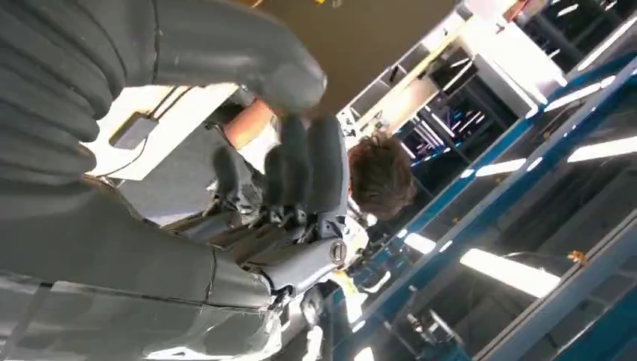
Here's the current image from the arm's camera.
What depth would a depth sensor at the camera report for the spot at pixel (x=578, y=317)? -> About 2.14m.
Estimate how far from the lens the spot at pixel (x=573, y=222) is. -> It's 3.12m away.
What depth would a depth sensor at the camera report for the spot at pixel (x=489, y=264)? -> Maybe 3.02m.
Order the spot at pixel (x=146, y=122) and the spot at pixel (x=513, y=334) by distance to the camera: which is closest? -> The spot at pixel (x=146, y=122) is in front.
